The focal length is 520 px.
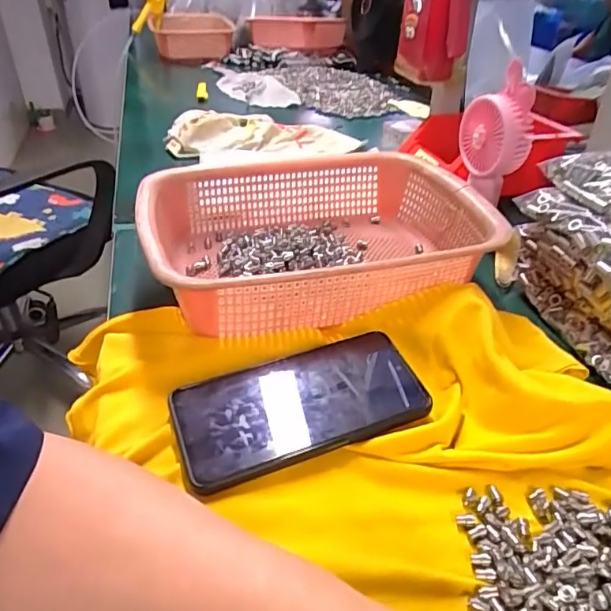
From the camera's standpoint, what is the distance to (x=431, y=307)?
39.3 centimetres

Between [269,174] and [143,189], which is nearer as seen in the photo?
[143,189]

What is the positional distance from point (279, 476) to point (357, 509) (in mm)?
50

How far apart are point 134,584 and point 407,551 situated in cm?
15.4

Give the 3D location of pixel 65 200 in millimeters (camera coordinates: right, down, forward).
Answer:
(-605, -264, 1316)

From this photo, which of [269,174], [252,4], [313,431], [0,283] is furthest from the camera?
[252,4]

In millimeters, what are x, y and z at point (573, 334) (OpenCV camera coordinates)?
(216, 23, 420)

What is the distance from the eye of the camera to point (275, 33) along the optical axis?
4.176ft

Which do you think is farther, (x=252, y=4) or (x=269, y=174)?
(x=252, y=4)

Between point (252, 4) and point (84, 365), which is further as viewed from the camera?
point (252, 4)

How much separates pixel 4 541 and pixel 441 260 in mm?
319

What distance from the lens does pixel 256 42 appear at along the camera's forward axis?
4.405ft

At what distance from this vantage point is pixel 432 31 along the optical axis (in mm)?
628

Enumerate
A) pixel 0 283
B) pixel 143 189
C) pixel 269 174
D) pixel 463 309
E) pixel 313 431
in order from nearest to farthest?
pixel 313 431
pixel 463 309
pixel 143 189
pixel 269 174
pixel 0 283

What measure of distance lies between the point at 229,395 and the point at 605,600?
23.3cm

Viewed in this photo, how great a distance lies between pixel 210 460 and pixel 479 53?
2.571 ft

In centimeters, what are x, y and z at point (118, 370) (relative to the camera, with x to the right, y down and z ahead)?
(-13.5, 4.7, 37.4)

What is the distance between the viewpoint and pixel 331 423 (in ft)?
1.089

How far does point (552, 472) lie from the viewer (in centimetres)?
32.5

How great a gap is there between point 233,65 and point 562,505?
1317 millimetres

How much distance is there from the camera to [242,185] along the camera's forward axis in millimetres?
526

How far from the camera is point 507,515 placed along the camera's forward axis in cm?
29.7

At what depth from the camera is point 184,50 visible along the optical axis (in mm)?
1344
